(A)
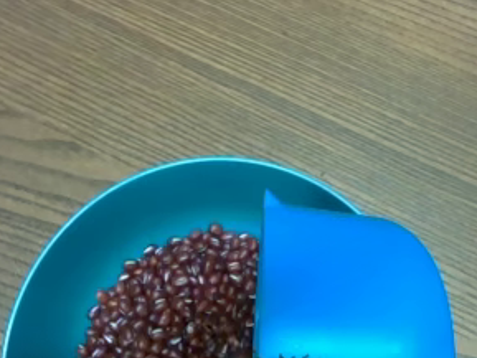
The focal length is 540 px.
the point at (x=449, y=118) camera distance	36.6cm
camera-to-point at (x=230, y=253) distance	27.2cm
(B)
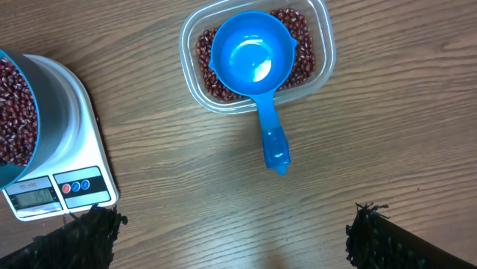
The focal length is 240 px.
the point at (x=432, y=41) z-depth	31.5cm
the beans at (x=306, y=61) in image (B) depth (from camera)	28.1cm
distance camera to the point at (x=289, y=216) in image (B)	35.2cm
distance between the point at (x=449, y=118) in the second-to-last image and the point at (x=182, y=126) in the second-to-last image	18.4cm
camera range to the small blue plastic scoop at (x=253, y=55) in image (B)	29.6cm
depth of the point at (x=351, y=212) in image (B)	34.9cm
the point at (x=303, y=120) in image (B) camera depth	33.3cm
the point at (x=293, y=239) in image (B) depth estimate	35.7cm
